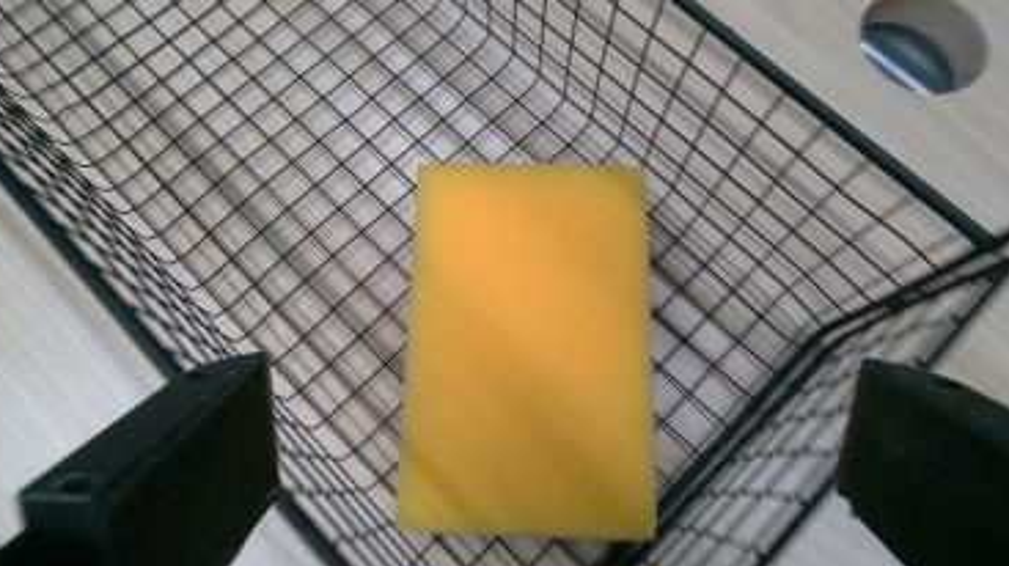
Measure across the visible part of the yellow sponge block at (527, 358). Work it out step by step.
Physical size ≈ 9.9 cm
Opposite edges: (527, 166), (527, 534)
Apparent size = 534 - 166 = 368 px
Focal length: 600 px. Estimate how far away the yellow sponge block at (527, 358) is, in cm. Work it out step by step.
Distance from the camera = focal length · physical size / apparent size = 600 · 9.9 / 368 = 16.1 cm
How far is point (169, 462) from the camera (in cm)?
6.3
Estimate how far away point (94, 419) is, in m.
0.196
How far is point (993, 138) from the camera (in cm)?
22.4
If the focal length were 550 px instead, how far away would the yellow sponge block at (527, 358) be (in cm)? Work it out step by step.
Distance from the camera = focal length · physical size / apparent size = 550 · 9.9 / 368 = 14.8 cm
